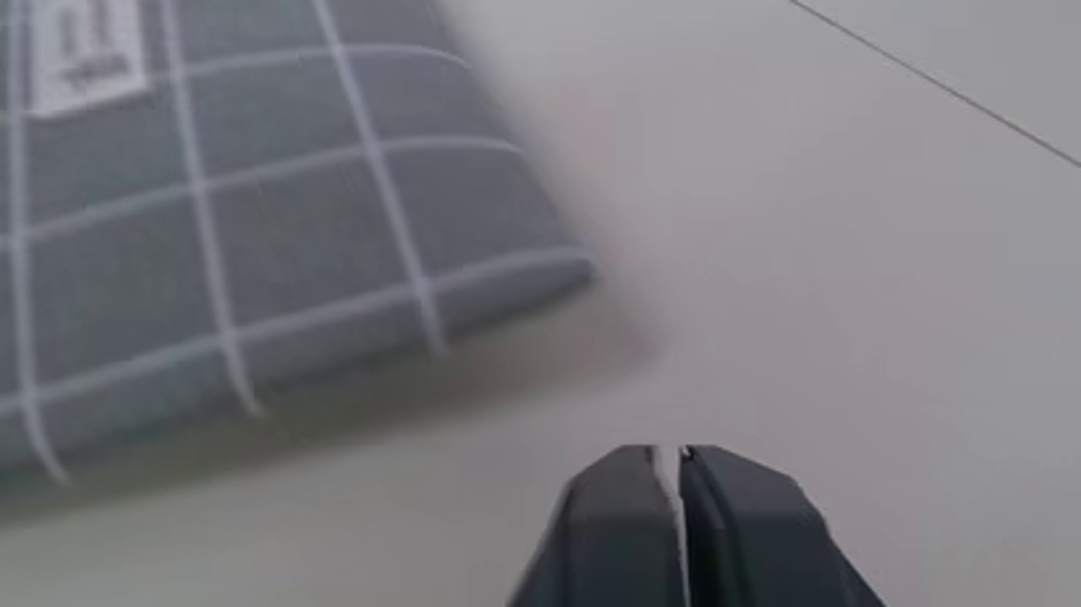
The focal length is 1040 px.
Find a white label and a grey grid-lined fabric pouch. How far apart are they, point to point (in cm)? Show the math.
White label: pixel (85, 30), depth ~ 24.5 cm
Grey grid-lined fabric pouch: pixel (312, 205), depth ~ 20.6 cm
Gap in the image plane ~ 8.2 cm
Depth gap = 24.5 - 20.6 = 3.9 cm
Distance = sqrt(gap in the image plane**2 + depth gap**2) = sqrt(8.2**2 + 3.9**2) = 9.1 cm
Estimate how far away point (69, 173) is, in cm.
21.2
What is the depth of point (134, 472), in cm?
18.6
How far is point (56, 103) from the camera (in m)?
0.227
